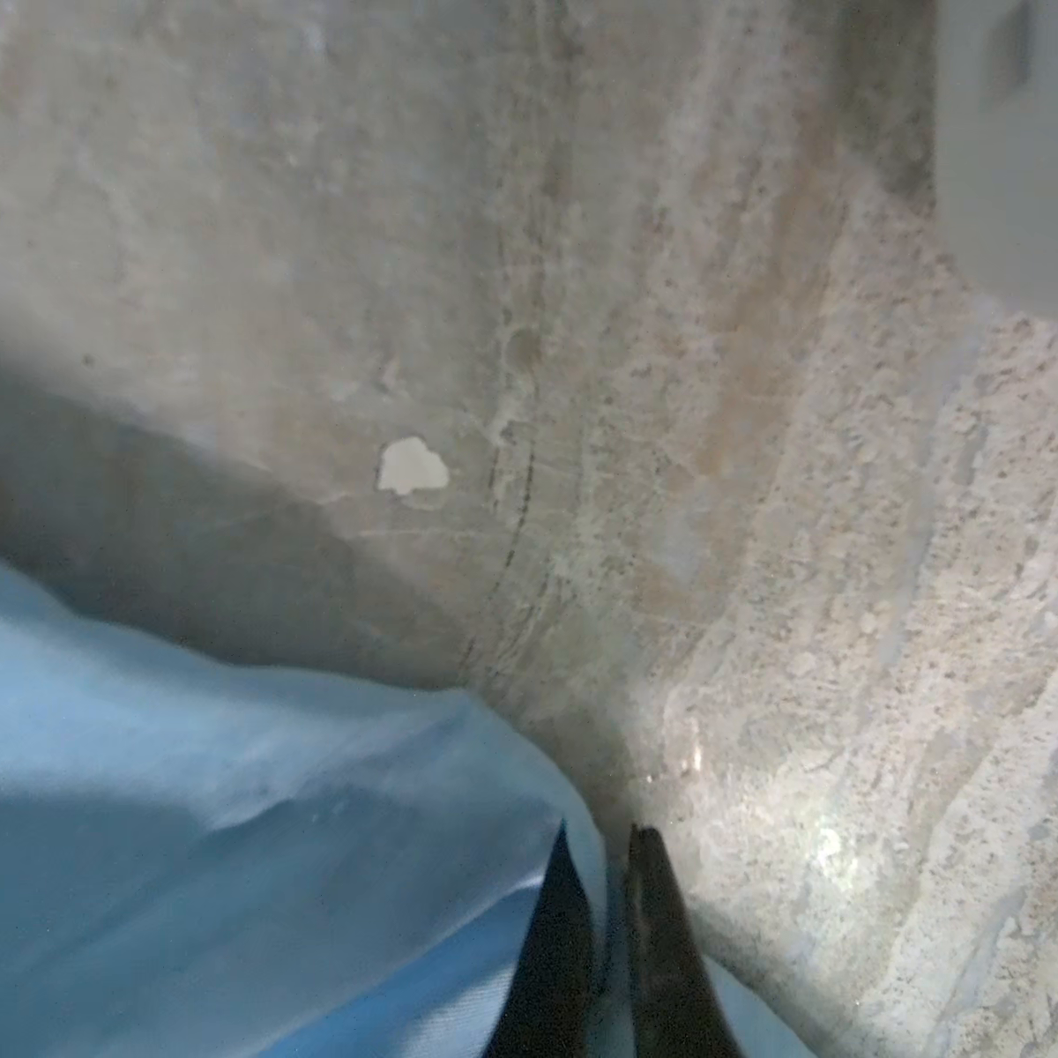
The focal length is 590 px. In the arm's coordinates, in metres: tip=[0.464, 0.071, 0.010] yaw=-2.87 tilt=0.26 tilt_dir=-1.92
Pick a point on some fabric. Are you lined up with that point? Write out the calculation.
Fabric: pixel (80, 839)
Going straight down, the gripper lands at: (596, 845)
Error right in the picture ≈ -0.071 m
Error up in the picture ≈ 0.013 m
Picture right, in the arm's axes = (cos(yaw), sin(yaw)) = (cos(-2.87), sin(-2.87)) = (-0.963, -0.268)
Picture up, in the arm's axes = (-sin(yaw), cos(yaw)) = (0.268, -0.963)
Move = error right × picture right + error up × picture up = -0.071 × (-0.963, -0.268) + 0.013 × (0.268, -0.963) = (0.072, 0.007) m
New position = tip + move = (0.464, 0.071) + (0.072, 0.007) = (0.536, 0.078) m
Length of the move = √(0.072² + 0.007²) = 0.072 m
Lined up (within 0.02 m)? 0.072 ≥ 0.02, so no
